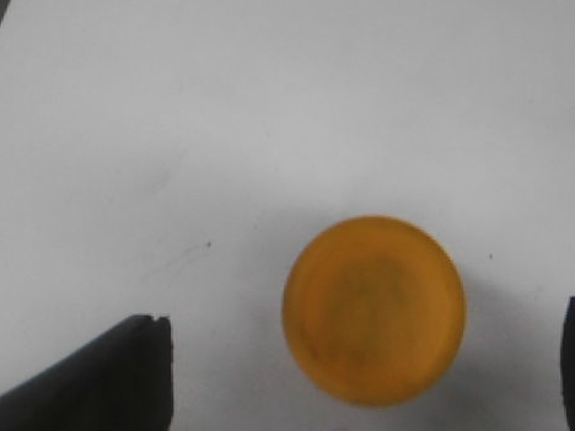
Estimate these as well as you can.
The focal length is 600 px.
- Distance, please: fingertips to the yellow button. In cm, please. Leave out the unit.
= 1.8
